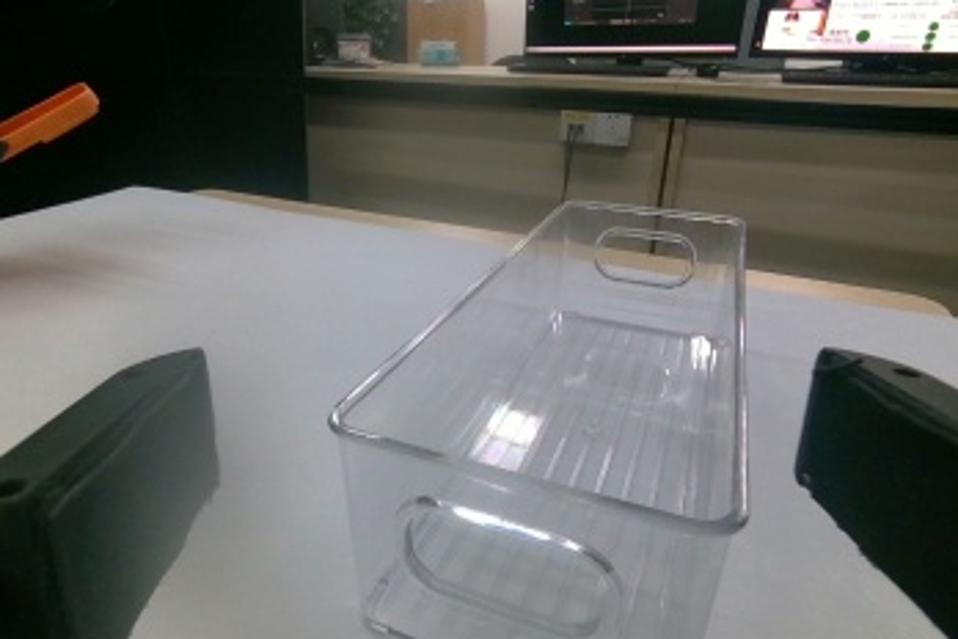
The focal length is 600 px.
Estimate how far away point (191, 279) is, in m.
0.439
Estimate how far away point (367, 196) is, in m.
1.826
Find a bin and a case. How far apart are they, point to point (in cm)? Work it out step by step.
Bin: pixel (557, 397), depth ≈ 29.8 cm
Case: pixel (48, 119), depth ≈ 40.4 cm
Offset across the image ≈ 37.2 cm
Depth offset = 40.4 - 29.8 = 10.6 cm
Straight-line distance = sqrt(offset across the image^2 + depth offset^2) = sqrt(37.2^2 + 10.6^2) = 38.7 cm
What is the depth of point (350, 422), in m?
0.160
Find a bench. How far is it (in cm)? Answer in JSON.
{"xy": [816, 92], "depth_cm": 99.2}
